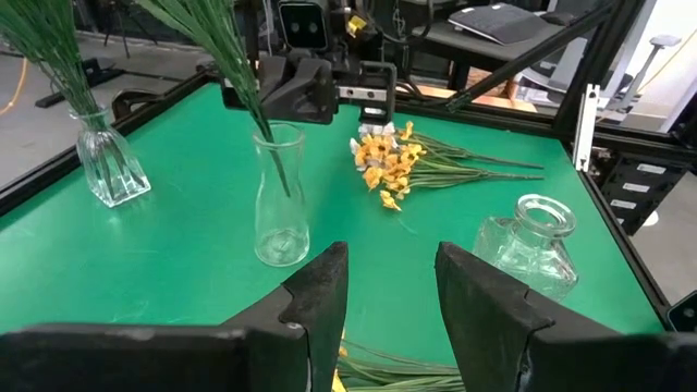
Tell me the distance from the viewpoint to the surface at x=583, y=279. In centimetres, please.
39.2
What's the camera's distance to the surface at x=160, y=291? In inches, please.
13.2
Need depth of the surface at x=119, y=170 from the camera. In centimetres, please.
41.6
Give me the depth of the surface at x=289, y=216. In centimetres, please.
33.6
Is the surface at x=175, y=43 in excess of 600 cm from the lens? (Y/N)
N
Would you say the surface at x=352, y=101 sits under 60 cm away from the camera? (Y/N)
Y
